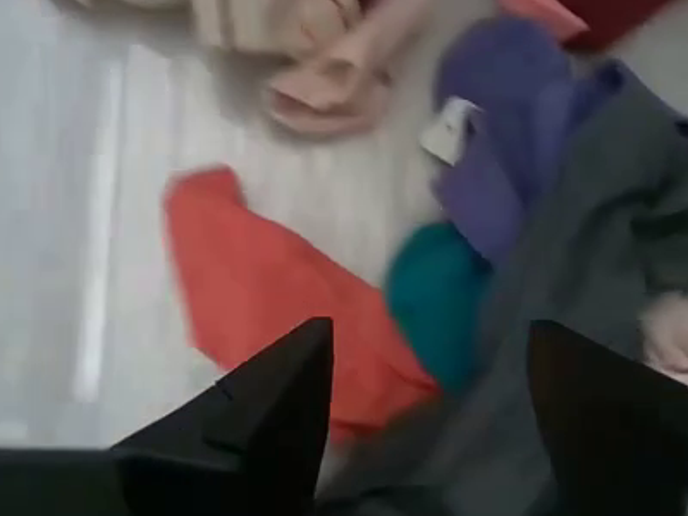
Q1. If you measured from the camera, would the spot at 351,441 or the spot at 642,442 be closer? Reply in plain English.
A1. The spot at 642,442 is nearer.

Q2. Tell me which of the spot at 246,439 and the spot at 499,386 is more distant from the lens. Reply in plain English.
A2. Probably the spot at 499,386.

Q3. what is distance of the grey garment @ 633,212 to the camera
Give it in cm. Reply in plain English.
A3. The grey garment @ 633,212 sits about 20.1 centimeters away.

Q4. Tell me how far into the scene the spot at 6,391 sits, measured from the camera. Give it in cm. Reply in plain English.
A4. It's about 22.4 centimeters away.

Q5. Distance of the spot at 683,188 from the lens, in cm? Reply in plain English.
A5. That's 20.3 centimeters.

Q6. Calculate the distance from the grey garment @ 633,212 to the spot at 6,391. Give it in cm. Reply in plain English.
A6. Estimated: 25.2 centimeters.

